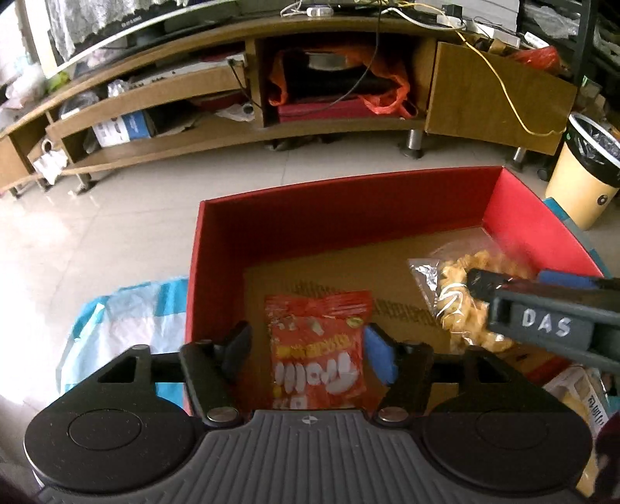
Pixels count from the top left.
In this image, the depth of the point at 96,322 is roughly 20.7 cm.
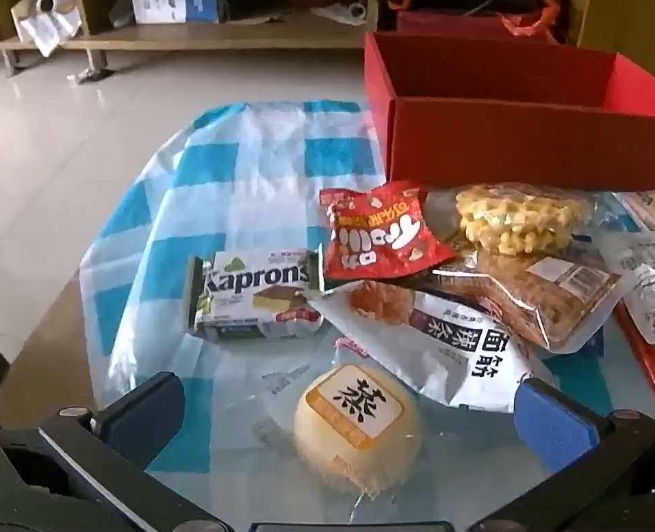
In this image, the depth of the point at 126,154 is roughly 90.5 cm.
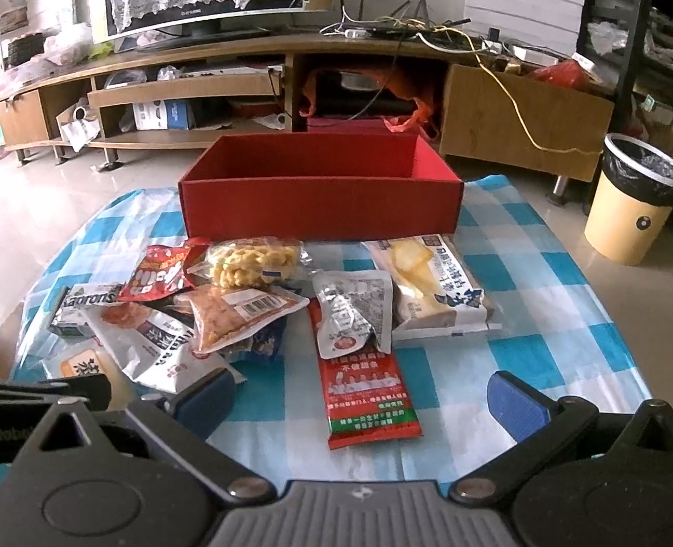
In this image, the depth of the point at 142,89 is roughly 94.0 cm.
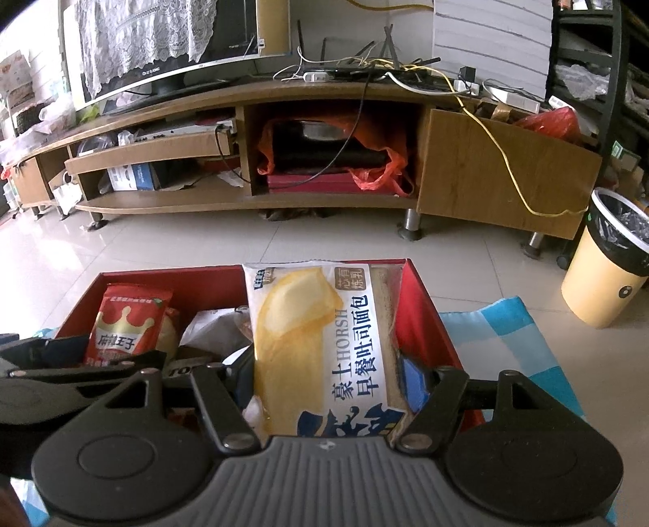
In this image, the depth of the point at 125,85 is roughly 67.3 cm.
